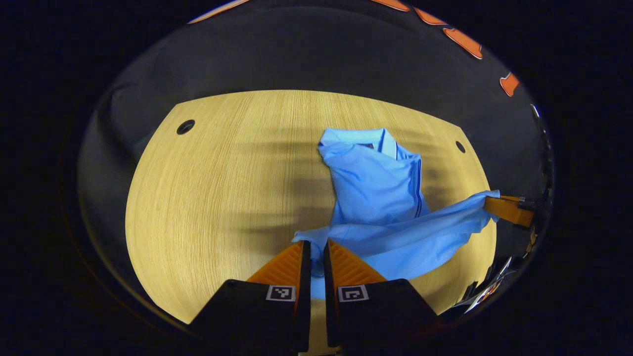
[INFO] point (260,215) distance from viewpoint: 23.9 centimeters
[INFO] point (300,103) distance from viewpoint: 36.7 centimeters
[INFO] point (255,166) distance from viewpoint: 28.0 centimeters
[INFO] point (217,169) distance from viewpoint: 27.1 centimeters
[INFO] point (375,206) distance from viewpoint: 24.3 centimeters
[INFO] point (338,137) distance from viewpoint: 30.6 centimeters
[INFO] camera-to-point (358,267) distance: 9.5 centimeters
